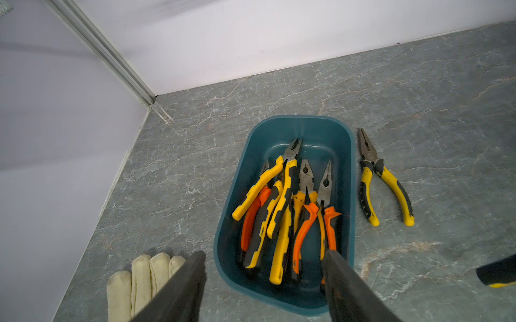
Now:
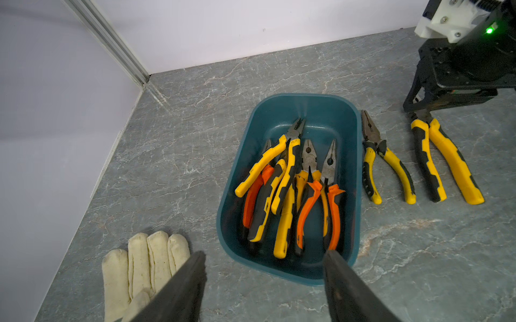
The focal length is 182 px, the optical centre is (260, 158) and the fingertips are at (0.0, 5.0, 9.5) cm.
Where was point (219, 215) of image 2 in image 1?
[217, 238]
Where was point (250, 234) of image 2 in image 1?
[245, 261]
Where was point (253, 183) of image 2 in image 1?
[251, 206]
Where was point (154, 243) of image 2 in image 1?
[156, 265]
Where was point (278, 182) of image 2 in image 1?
[274, 205]
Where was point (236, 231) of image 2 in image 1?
[234, 254]
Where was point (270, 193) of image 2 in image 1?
[266, 217]
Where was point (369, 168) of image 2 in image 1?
[366, 188]
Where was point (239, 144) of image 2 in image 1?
[238, 164]
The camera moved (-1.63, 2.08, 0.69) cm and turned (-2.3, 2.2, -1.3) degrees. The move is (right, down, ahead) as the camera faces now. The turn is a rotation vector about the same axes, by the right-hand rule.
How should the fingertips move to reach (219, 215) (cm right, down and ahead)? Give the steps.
In image 1: (217, 238)
Lens distortion: small, but non-square pixels can throw off triangulation
Estimated depth ≈ 23.0 cm
Right of the camera ≈ -5.2 cm
Down from the camera ≈ 6.7 cm
Offset = (right, down, depth) − fingertips = (-5.2, 6.7, 23.0) − (0.0, 5.0, 9.5) = (-5.2, 1.7, 13.5) cm
Between the fingers? no
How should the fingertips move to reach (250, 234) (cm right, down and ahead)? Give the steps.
In image 1: (245, 261)
Lens distortion: small, but non-square pixels can throw off triangulation
Estimated depth ≈ 20.5 cm
Right of the camera ≈ -1.1 cm
Down from the camera ≈ 8.1 cm
Offset = (right, down, depth) − fingertips = (-1.1, 8.1, 20.5) − (0.0, 5.0, 9.5) = (-1.1, 3.1, 11.0) cm
Between the fingers? no
